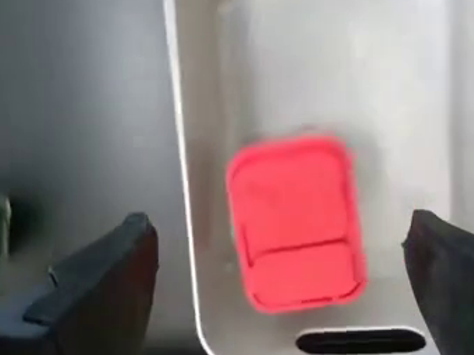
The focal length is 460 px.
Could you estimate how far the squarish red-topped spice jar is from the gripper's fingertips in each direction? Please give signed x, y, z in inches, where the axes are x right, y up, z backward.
(0.5, -0.2, -2.3)
